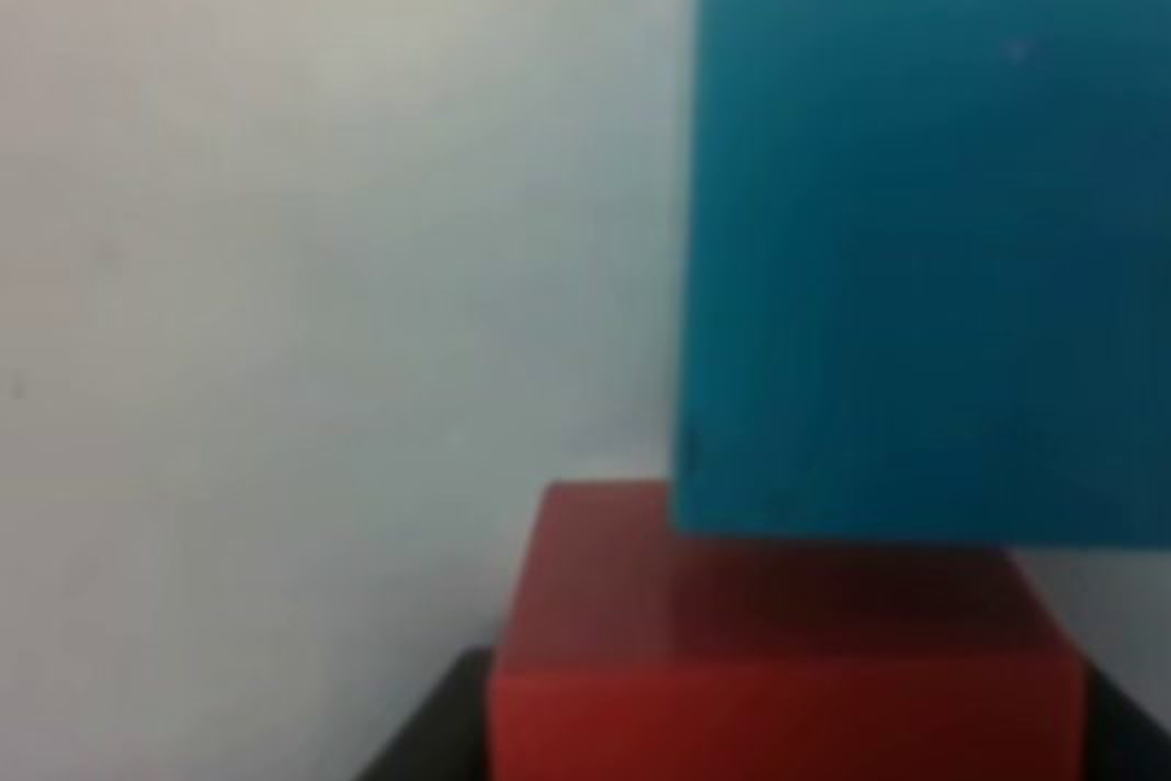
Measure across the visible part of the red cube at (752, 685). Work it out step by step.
True span: about 4.5 cm
Edges: (490, 685), (1086, 685)
Span in pixels = 1086 - 490 = 596 px
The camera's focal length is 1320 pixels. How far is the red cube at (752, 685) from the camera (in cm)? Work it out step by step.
Distance = focal length * true span / span in pixels = 1320 * 4.5 / 596 = 10.0 cm
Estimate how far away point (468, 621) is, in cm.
12.9
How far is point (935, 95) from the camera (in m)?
0.08
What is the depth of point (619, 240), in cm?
12.1
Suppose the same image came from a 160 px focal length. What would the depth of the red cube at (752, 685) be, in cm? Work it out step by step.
Distance = focal length * true span / span in pixels = 160 * 4.5 / 596 = 1.2 cm
